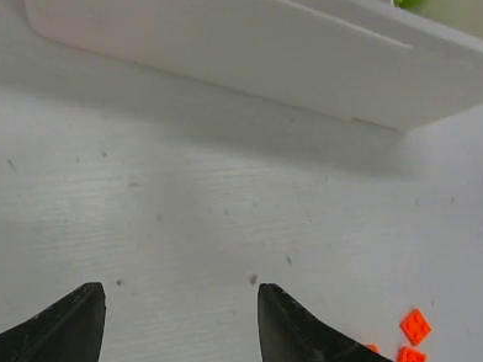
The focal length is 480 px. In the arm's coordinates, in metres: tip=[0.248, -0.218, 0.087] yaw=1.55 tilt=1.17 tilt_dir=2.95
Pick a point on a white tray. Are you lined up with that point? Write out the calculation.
White tray: at (216, 31)
Where the gripper would land if lowered straight down: (130, 316)
Gap right in the image ~ 0.022 m
Gap up in the image ~ 0.121 m
Image right, in the arm's axes = (cos(yaw), sin(yaw)) = (cos(1.55), sin(1.55)) = (0.021, 1.000)
Image up, in the arm's axes = (-sin(yaw), cos(yaw)) = (-1.000, 0.021)
Move = gap right * image right + gap up * image up = 0.022 * (0.021, 1.000) + 0.121 * (-1.000, 0.021) = (-0.121, 0.025) m
New position = tip + move = (0.248, -0.218) + (-0.121, 0.025) = (0.127, -0.193) m
Length of the move = sqrt((-0.121)**2 + 0.025**2) = 0.124 m
Lined up (within 0.02 m)? 0.124 >= 0.02, so no
